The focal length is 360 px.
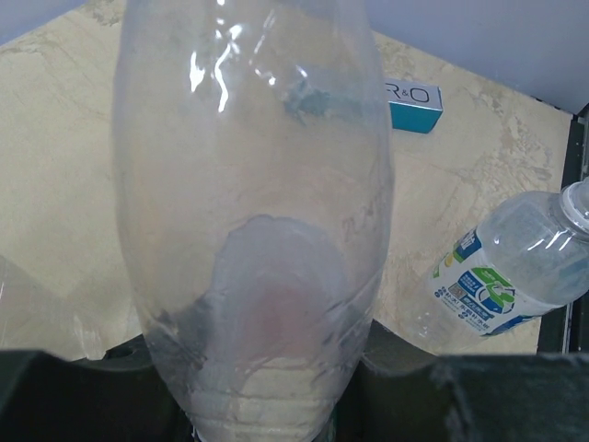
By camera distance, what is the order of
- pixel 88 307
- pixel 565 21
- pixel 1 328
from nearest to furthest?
pixel 1 328, pixel 88 307, pixel 565 21

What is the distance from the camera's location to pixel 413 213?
393mm

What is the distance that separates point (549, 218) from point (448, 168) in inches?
10.24

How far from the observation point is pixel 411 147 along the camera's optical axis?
44.6cm

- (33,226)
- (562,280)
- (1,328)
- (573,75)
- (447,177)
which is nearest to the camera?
(1,328)

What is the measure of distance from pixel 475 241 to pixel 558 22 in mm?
471

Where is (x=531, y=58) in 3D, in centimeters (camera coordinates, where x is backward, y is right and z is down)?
(-53.9, 35.2, -25.2)

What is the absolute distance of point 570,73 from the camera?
532 mm

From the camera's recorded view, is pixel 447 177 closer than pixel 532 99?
Yes

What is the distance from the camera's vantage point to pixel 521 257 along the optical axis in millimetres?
198

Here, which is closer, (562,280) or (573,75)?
(562,280)

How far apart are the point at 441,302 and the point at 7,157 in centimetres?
43.6

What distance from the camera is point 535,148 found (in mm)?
476

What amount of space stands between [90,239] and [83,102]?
0.190 m

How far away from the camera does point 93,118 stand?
1.334 ft

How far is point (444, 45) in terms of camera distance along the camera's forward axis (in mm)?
585

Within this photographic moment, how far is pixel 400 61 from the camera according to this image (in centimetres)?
54.1

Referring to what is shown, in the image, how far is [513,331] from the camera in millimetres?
335

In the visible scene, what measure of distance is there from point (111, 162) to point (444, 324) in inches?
14.01

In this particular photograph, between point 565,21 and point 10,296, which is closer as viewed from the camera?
point 10,296

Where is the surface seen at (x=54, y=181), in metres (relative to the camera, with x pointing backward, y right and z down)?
(-0.356, -0.247, -0.042)

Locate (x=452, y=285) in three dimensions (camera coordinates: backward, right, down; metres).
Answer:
(-0.244, 0.104, 0.042)
